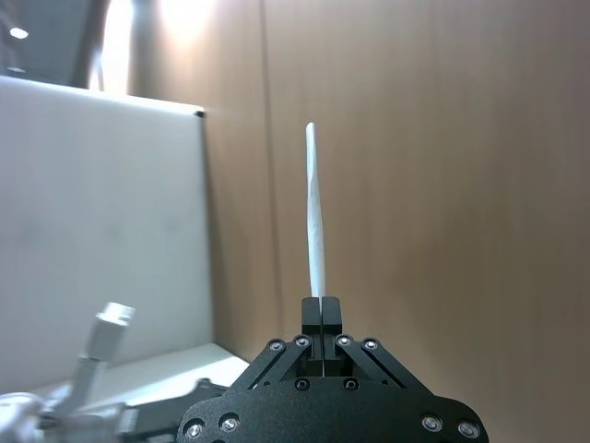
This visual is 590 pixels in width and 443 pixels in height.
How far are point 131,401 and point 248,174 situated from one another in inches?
21.49

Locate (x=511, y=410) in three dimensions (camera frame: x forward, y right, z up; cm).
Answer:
(40.0, 23.9, -21.1)

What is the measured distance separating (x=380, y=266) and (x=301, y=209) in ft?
0.678

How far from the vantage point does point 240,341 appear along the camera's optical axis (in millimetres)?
937

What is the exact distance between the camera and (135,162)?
92.7 centimetres

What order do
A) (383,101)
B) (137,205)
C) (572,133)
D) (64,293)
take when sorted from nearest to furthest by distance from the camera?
(572,133) < (383,101) < (64,293) < (137,205)

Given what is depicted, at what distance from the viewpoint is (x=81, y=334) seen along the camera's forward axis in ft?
2.757

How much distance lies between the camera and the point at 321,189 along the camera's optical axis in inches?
25.11

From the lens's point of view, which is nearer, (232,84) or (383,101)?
(383,101)

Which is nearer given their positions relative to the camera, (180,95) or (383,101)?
(383,101)

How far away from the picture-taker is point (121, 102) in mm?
907

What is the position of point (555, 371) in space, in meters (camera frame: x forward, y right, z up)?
(0.363, 0.262, -0.152)

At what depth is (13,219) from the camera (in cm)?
76.7

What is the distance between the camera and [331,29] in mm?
594

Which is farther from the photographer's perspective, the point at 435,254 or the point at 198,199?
the point at 198,199

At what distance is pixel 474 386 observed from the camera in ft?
1.421

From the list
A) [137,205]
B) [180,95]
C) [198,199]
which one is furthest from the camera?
[180,95]

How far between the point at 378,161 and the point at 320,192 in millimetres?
137

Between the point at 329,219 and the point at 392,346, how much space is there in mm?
227

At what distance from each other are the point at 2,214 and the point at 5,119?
203mm

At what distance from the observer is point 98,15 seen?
2337mm

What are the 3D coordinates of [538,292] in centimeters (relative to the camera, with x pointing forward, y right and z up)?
(37.0, 25.0, -7.3)

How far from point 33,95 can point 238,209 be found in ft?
1.691
